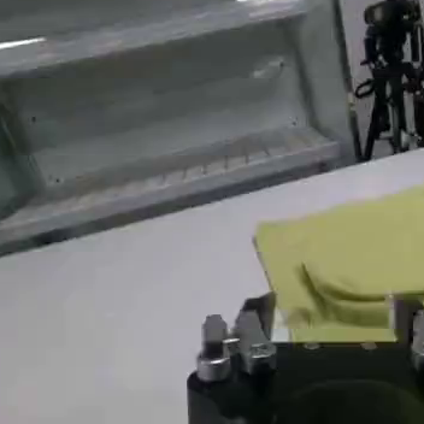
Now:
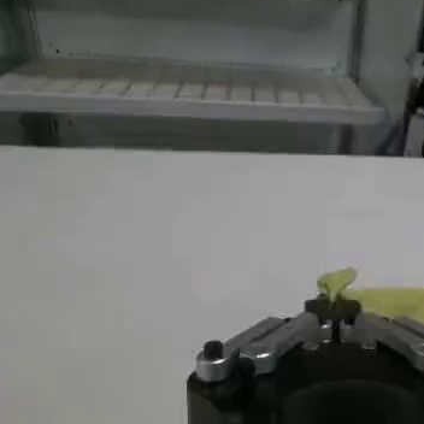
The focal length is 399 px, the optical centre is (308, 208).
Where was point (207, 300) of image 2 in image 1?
[186, 300]
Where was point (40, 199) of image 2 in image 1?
[56, 276]
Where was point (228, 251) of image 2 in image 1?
[201, 267]
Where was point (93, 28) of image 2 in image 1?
[83, 152]
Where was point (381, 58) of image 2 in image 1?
[326, 100]
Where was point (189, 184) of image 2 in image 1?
[170, 235]
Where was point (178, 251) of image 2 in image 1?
[163, 277]
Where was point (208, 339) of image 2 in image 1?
[188, 321]
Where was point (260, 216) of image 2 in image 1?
[226, 239]
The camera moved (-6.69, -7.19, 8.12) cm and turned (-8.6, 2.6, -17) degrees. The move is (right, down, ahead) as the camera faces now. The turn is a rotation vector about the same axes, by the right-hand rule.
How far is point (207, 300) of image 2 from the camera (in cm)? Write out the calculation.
Same point in image 1: (186, 300)
Lens distortion: small
Corrected for the turn = (186, 300) rotated by (8.6, -2.6, 17) degrees = (155, 198)
Disparity in y = 198 - 300 = -102 px
Pixels from centre = 198 - 208 = -10 px
Depth = (focal length · move down - pixels from centre · move ahead) / disparity = (399 · (-7.19) - (-10) · 8.12) / (-102) = (-2868.81 - (-81.2)) / (-102) = -2787.61 / (-102) = 27.3 cm
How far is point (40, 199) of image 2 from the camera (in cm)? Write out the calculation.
Same point in image 1: (56, 276)
Lens distortion: small
Corrected for the turn = (56, 276) rotated by (8.6, -2.6, 17) degrees = (30, 136)
Disparity in y = 136 - 199 = -63 px
Pixels from centre = 136 - 208 = -72 px
Depth = (focal length · move down - pixels from centre · move ahead) / disparity = (399 · (-7.19) - (-72) · 8.12) / (-63) = (-2868.81 - (-584.64)) / (-63) = -2284.17 / (-63) = 36.3 cm
